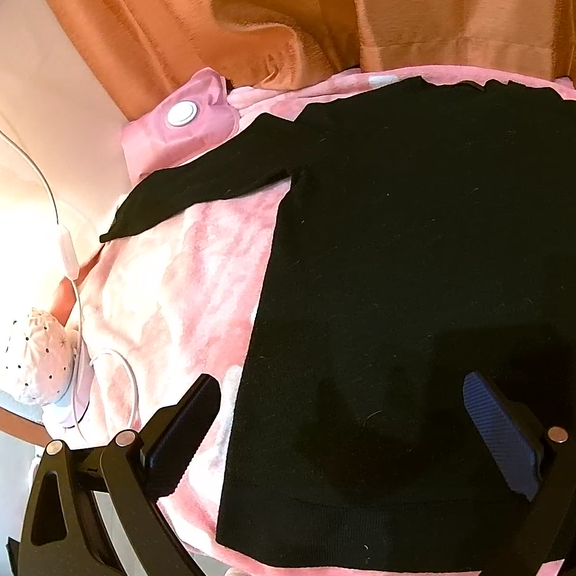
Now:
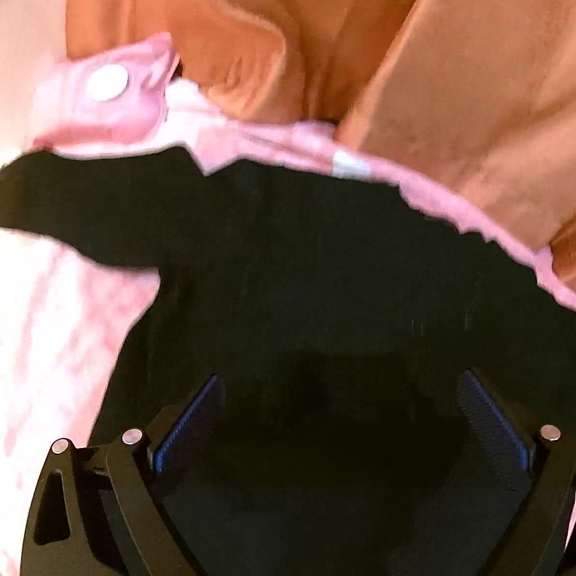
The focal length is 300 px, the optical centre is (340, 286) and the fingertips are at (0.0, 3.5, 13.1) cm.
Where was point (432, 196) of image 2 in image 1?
[449, 74]
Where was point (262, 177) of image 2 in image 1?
[327, 109]
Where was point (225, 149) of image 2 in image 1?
[294, 108]
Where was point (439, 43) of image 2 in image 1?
out of view
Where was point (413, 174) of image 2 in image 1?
[427, 67]
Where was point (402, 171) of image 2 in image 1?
[419, 68]
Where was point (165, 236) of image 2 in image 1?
[282, 158]
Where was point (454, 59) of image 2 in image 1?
out of view
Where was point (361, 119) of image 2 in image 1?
[370, 49]
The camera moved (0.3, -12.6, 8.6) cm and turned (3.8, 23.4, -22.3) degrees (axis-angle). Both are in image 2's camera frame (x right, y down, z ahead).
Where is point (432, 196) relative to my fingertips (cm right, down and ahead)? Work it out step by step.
Match in image 1: (449, 74)
Lens distortion: too large to triangulate
Estimated depth ≈ 32.2 cm
Right of the camera ≈ 10.6 cm
Down from the camera ≈ -10.4 cm
From the fingertips = (right, down, depth) - fingertips = (10.6, -10.4, 32.2) - (0.0, 3.5, 13.1) = (10.6, -13.9, 19.1) cm
If I closed now, would that point be between the fingertips? no
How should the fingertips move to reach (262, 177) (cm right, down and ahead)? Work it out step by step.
Match in image 1: (327, 109)
Lens distortion: too large to triangulate
Estimated depth ≈ 26.5 cm
Right of the camera ≈ -7.4 cm
Down from the camera ≈ -10.4 cm
From the fingertips = (right, down, depth) - fingertips = (-7.4, -10.4, 26.5) - (0.0, 3.5, 13.1) = (-7.4, -13.9, 13.4) cm
If I closed now, would that point be between the fingertips? no
